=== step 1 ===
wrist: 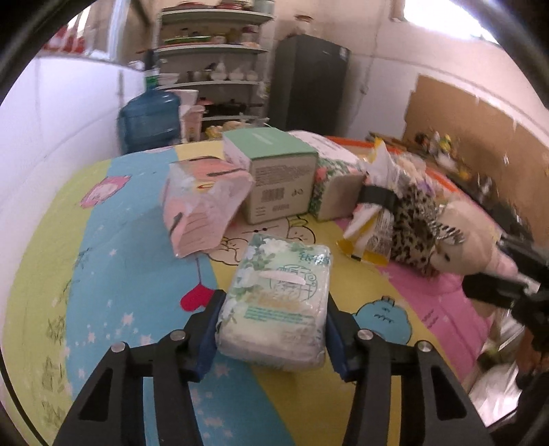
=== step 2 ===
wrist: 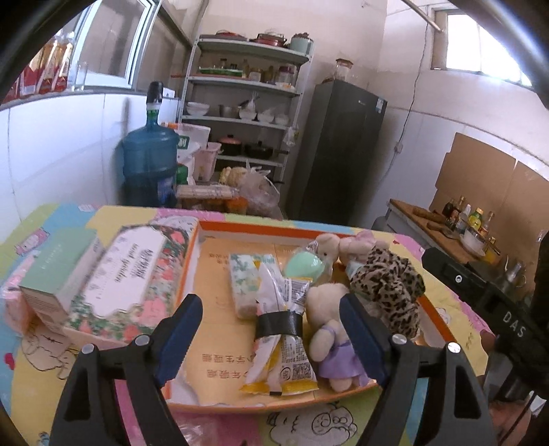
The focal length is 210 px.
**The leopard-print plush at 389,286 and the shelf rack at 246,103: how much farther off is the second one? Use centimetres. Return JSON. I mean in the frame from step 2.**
{"estimate_cm": 143.2}

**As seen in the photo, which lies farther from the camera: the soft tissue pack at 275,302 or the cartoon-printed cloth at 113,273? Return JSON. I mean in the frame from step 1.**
{"estimate": "cartoon-printed cloth"}

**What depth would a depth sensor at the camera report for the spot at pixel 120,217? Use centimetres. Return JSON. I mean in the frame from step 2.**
{"estimate_cm": 29.4}

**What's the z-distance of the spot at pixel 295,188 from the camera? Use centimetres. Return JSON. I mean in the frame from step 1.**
{"estimate_cm": 18.4}

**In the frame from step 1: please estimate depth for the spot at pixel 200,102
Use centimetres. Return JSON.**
{"estimate_cm": 149.8}

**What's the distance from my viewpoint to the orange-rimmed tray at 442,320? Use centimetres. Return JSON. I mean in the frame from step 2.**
{"estimate_cm": 18.8}

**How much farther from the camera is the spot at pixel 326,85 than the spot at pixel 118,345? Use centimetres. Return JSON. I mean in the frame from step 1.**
{"estimate_cm": 146.5}

